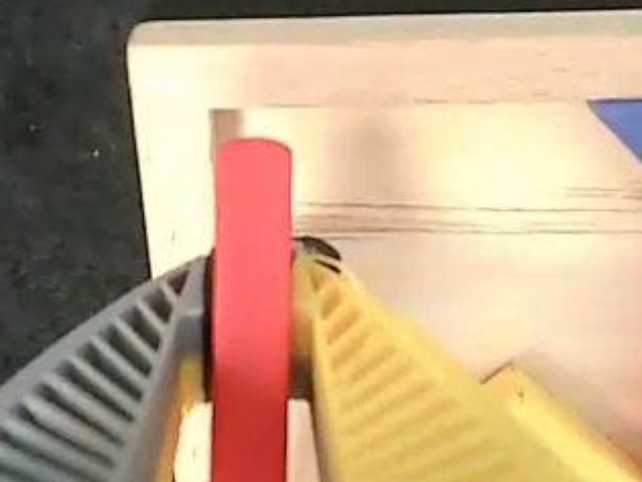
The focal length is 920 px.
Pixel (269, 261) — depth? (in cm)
11.3 cm
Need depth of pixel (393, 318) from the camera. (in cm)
11.6 cm
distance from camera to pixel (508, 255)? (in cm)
14.5 cm
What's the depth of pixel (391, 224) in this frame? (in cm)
14.2 cm
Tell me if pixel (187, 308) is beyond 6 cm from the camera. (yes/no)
Yes
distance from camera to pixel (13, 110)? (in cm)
12.9 cm
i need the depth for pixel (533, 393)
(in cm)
15.7 cm
